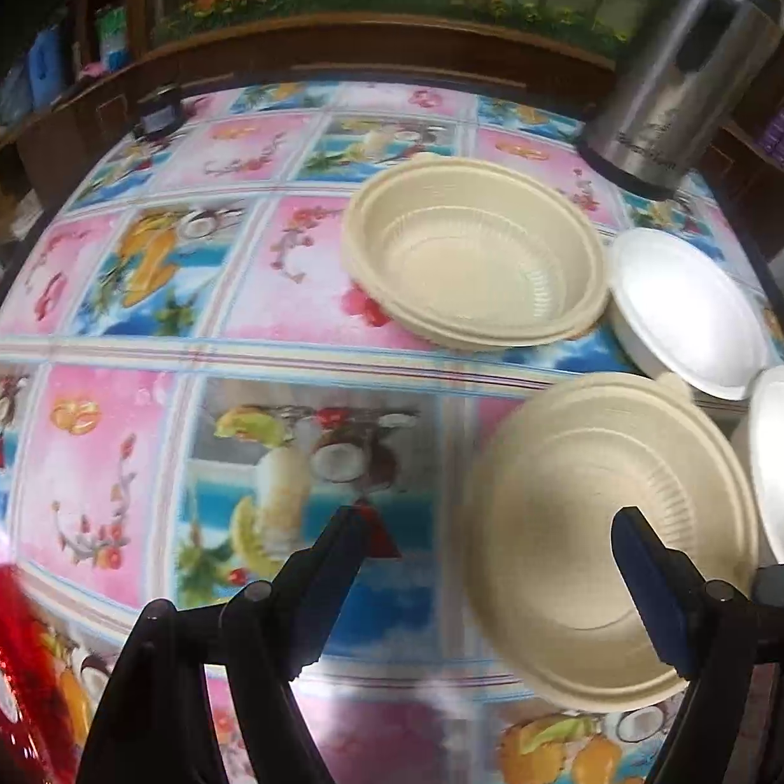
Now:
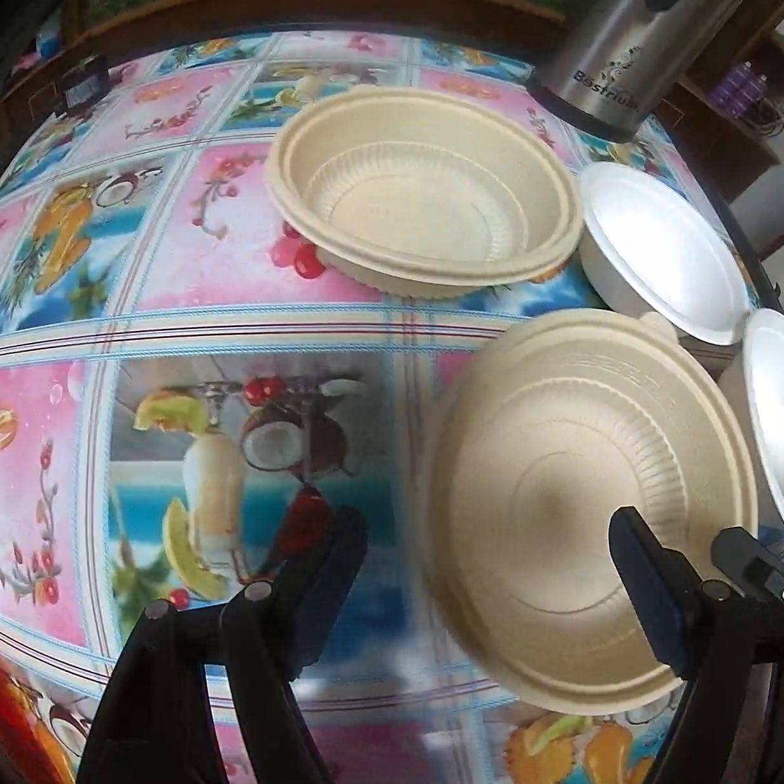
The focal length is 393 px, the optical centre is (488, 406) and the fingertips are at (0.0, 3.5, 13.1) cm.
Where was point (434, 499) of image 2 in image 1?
[470, 519]
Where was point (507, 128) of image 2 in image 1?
[550, 198]
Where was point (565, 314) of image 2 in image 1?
[592, 376]
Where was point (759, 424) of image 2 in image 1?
[759, 474]
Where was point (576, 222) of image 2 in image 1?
[604, 291]
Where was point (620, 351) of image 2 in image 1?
[639, 408]
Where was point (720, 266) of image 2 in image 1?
[741, 326]
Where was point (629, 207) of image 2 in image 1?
[658, 271]
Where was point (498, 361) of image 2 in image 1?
[534, 412]
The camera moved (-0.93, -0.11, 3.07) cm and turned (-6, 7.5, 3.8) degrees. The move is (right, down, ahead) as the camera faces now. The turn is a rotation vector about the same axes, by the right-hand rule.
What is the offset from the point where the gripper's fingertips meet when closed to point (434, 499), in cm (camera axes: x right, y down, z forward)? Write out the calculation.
In image 1: (470, 519)
Lens distortion: too large to triangulate
Depth by eye ≈ 11.0 cm
Right of the camera = (x − centre x) × depth ÷ focal length = (434 − 488) × 11.0 ÷ 393 = -1.5 cm
Down from the camera = (y − centre y) × depth ÷ focal length = (499 − 406) × 11.0 ÷ 393 = 2.6 cm
Offset = (right, down, depth) − fingertips = (-1.5, 2.6, 11.0) − (0.0, 3.5, 13.1) = (-1.5, -0.9, -2.1) cm
Between the fingers? maybe
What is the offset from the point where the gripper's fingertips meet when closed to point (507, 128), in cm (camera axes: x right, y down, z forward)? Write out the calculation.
In image 1: (550, 198)
Lens distortion: too large to triangulate
Depth by eye ≈ 17.9 cm
Right of the camera ≈ 1.1 cm
Down from the camera ≈ -15.5 cm
Offset = (right, down, depth) − fingertips = (1.1, -15.5, 17.9) − (0.0, 3.5, 13.1) = (1.1, -19.0, 4.8) cm
Between the fingers? no
